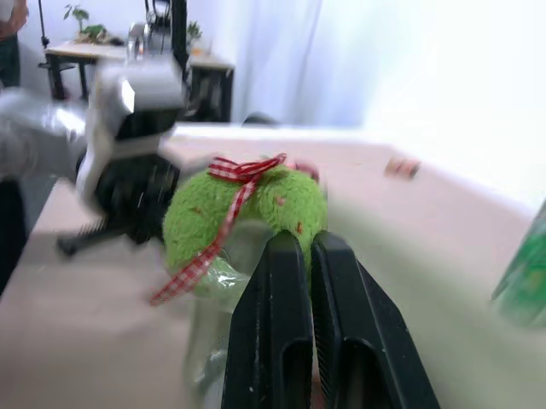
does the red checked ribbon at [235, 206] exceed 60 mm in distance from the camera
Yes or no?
yes
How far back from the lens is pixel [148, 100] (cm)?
~17.2 cm
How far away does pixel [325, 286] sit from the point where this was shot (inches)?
~2.8 in
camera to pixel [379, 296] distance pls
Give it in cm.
~7.1 cm
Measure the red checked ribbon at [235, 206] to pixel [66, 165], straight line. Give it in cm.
~19.9 cm
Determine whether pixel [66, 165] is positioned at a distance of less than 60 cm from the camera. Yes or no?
yes
